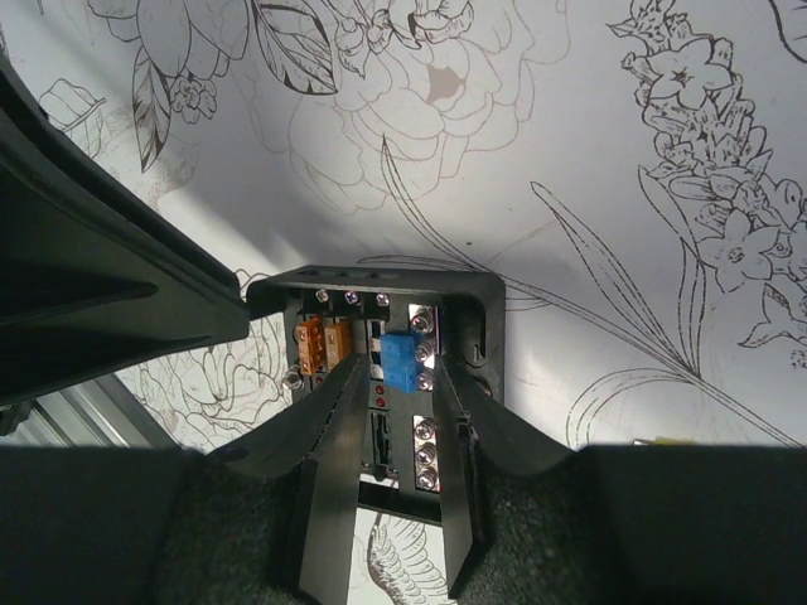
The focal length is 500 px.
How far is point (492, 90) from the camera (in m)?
0.161
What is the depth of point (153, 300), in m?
0.148
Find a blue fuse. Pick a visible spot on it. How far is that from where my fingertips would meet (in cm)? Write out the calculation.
Where the fingertips would meet: at (388, 365), depth ≈ 14.9 cm
Blue fuse: at (399, 364), depth ≈ 16.5 cm
Ahead = object depth − fingertip depth = 16.5 − 14.9 = 1.6 cm
Right of the fingertips ≈ 0.3 cm
Down from the fingertips ≈ 0.2 cm
Distance = √(ahead² + right² + down²) = √(1.6² + 0.3² + 0.2²) = 1.6 cm
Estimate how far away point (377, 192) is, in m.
0.185
